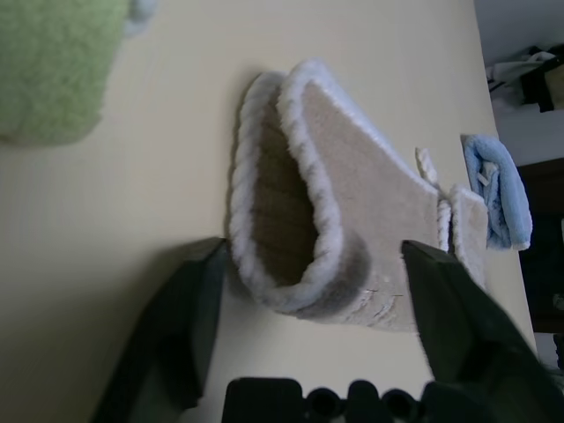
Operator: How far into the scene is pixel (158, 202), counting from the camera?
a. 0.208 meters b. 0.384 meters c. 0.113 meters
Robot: c.
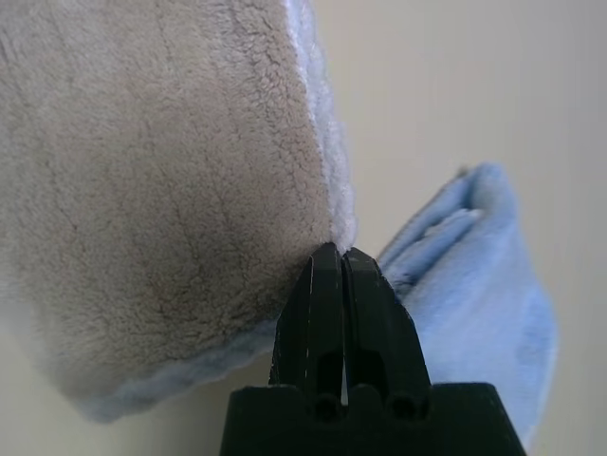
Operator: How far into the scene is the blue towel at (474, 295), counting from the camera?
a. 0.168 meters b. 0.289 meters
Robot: a.
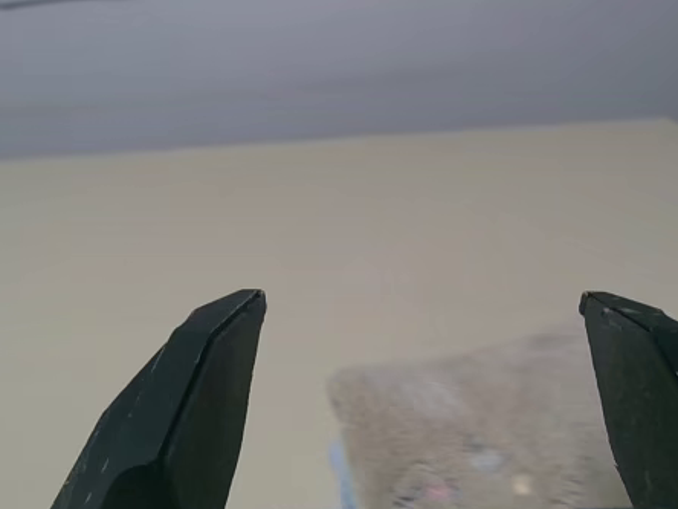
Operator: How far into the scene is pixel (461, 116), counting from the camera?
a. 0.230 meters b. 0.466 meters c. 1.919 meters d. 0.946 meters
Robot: d.
